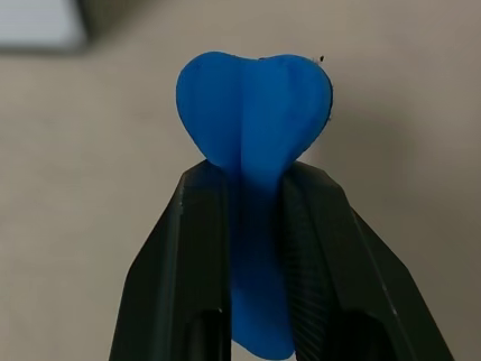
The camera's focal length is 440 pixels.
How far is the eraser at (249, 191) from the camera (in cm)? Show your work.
Actual size ~ 5.9 cm
Endpoints: (243, 344), (255, 59)
Size in the image = sqrt((255 - 243)**2 + (344 - 59)**2) = 285 px
Depth = focal length * actual size / size in the image = 440 * 5.9 / 285 = 9.1 cm
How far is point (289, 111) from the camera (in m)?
0.09
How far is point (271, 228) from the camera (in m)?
0.09
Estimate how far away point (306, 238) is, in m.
0.07
